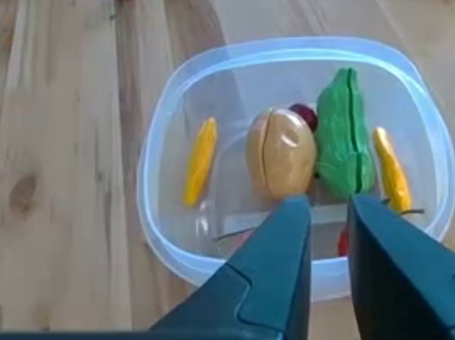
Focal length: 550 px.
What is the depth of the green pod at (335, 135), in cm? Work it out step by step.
Real size: about 3.4 cm
Edges: (315, 139), (367, 130)
Size in the image = sqrt((367 - 315)^2 + (139 - 130)^2) = 53 px
Distance from the camera = focal length * real size / size in the image = 550 * 3.4 / 53 = 35.3 cm
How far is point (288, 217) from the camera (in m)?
0.09
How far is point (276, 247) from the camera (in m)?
0.08
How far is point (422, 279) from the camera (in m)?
0.07
